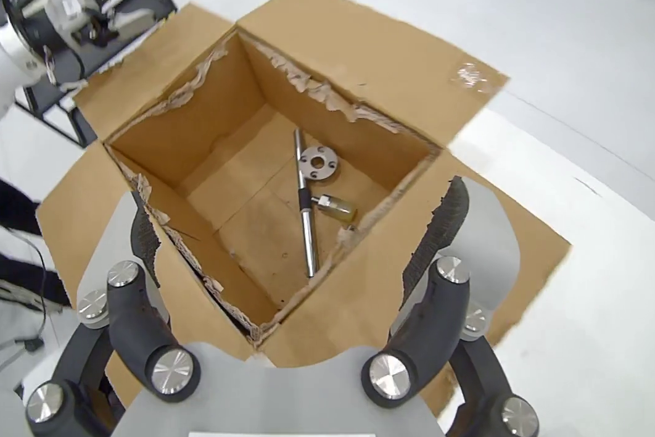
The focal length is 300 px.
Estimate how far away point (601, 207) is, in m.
0.342
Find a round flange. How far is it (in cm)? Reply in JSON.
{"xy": [318, 163], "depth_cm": 44.8}
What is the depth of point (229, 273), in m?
0.359
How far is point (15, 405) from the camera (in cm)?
39.1
